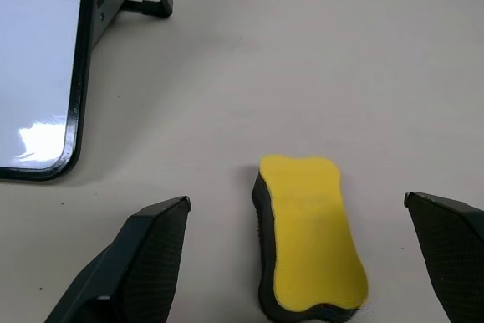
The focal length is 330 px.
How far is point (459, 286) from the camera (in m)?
0.075
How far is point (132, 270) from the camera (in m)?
0.063
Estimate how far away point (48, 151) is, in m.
0.136
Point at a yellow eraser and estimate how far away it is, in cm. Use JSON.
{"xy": [313, 279], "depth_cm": 11.5}
